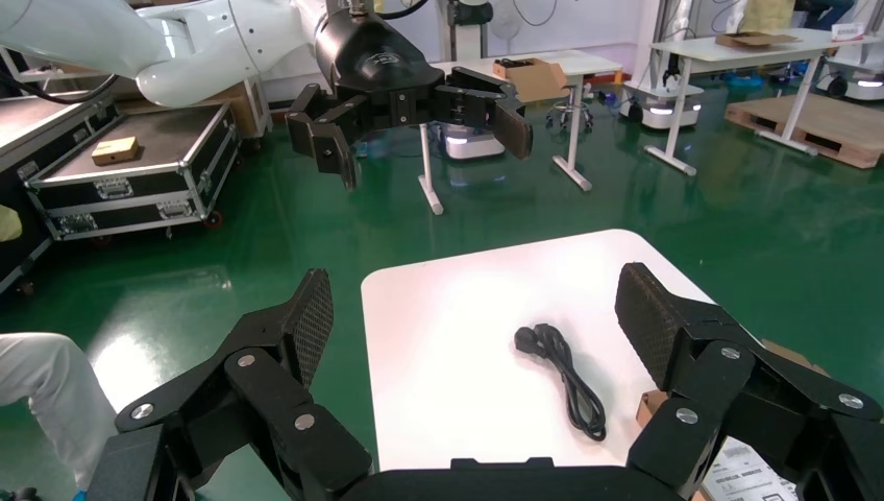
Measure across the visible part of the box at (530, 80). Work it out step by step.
Physical size ≈ 20.9 cm
Edges: (528, 59), (533, 100)
Apparent size = √((533 − 528)² + (100 − 59)²) = 41 px
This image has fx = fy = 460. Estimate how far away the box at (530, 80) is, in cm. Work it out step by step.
Depth = focal length × physical size / apparent size = 460 × 20.9 / 41 = 234.5 cm
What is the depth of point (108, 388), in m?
1.567
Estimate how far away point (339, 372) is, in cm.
164.6
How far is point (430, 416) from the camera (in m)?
0.607
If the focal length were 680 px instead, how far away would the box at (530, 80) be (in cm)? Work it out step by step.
Depth = focal length × physical size / apparent size = 680 × 20.9 / 41 = 346.6 cm
